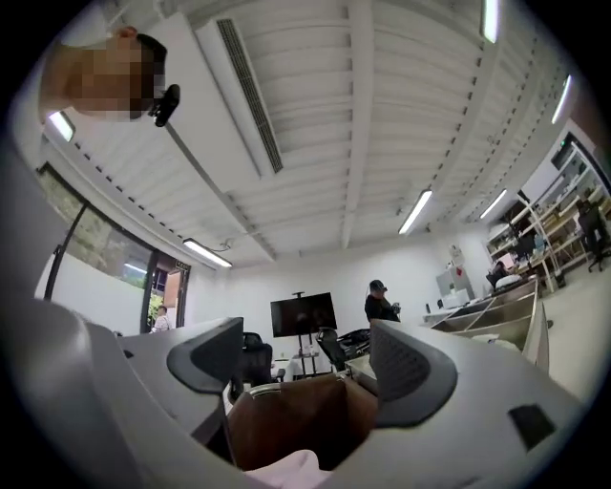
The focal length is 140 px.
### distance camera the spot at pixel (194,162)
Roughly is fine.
1.17 m

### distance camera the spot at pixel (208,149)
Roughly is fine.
1.00 m

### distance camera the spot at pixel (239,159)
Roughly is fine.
1.17 m

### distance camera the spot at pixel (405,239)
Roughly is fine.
3.48 m

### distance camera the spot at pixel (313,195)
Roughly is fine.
2.15 m

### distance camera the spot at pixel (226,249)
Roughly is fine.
3.01 m

